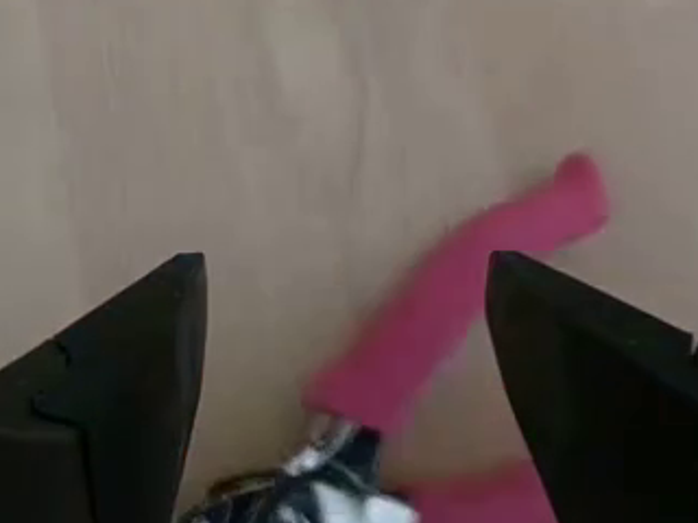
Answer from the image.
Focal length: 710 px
What is the fingertip distance to the pink handles at (x=463, y=306)?
(A) 9.6 cm
(B) 1.0 cm
(C) 2.1 cm
(D) 4.5 cm
Answer: (D)
